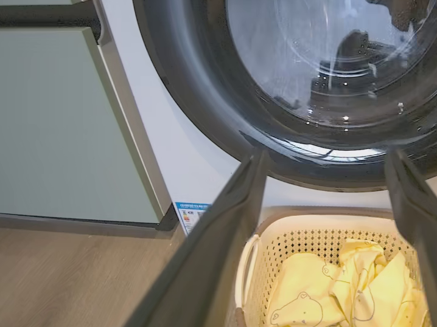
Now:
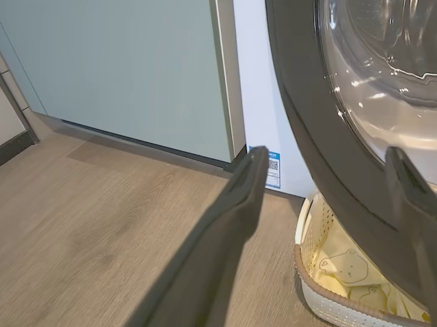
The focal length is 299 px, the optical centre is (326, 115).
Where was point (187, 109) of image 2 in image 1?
[95, 175]
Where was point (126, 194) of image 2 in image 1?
[43, 282]
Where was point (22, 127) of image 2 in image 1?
out of view
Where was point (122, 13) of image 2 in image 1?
out of view
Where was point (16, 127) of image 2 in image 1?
out of view
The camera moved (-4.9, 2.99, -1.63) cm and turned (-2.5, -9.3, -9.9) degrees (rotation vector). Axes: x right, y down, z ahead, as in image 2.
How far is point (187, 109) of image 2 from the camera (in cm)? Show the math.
Same point in image 1: (95, 175)
Lens distortion: too large to triangulate
Depth by eye ≈ 57.9 cm
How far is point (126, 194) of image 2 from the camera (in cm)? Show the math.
Same point in image 1: (43, 282)
Lens distortion: too large to triangulate
Depth by eye ≈ 68.0 cm
